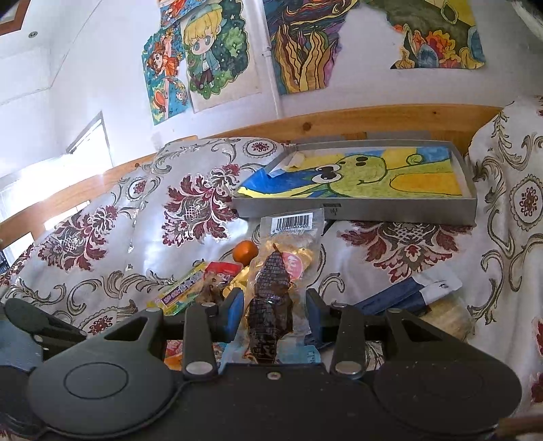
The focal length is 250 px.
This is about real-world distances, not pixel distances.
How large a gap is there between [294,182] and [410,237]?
0.258m

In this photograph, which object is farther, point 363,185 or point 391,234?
point 363,185

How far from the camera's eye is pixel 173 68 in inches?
27.34

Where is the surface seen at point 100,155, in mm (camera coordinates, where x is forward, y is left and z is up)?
(1169, 1005, 453)

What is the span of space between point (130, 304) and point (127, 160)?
1.028 metres

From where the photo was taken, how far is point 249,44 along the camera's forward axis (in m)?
0.548

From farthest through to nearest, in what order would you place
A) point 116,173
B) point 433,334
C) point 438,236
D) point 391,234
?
point 116,173 > point 391,234 > point 438,236 > point 433,334

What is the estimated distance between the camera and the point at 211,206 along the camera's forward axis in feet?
1.400

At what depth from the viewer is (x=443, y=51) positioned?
350 mm

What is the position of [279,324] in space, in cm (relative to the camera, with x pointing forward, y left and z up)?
(12.6, -0.2, -4.7)

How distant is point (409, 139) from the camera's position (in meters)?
0.436

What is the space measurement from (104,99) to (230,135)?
3.082 ft

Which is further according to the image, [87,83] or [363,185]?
[87,83]

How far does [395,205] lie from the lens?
0.268 m

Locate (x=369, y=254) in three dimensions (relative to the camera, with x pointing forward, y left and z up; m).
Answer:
(0.271, -0.107, -0.023)

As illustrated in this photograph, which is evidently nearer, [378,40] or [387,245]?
[387,245]

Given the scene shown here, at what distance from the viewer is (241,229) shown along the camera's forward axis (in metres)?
0.414

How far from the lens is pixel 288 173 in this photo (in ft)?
1.657

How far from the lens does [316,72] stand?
51.9cm

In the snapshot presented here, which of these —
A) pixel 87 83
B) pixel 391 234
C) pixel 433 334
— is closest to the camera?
pixel 433 334

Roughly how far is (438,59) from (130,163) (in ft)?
2.717

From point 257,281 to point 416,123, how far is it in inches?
18.27

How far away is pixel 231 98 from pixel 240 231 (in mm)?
466
